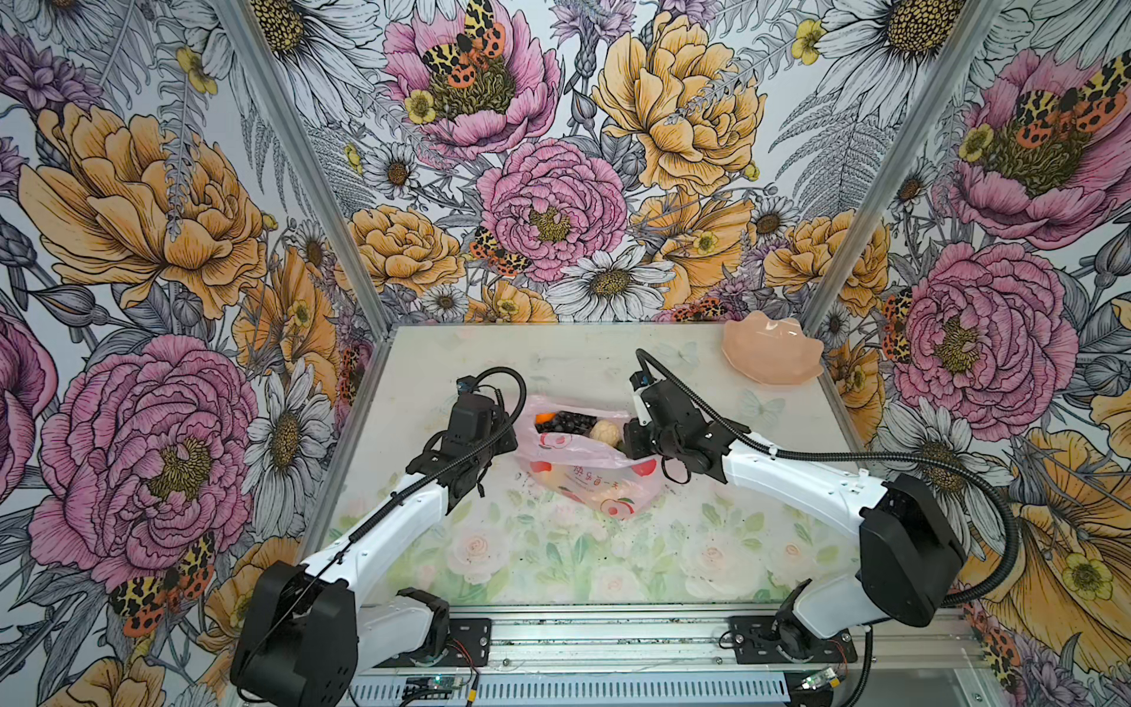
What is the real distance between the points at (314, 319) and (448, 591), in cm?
62.5
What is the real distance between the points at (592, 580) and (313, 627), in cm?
51.8
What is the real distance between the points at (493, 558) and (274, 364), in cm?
54.8
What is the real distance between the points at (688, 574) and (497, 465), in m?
0.45
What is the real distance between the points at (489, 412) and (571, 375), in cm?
47.0
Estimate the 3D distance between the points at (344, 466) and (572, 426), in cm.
51.0
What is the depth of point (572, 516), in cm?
90.7
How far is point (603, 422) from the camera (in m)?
0.96
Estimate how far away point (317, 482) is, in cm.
97.2
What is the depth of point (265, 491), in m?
0.81
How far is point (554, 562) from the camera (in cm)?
84.5
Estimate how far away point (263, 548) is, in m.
0.80
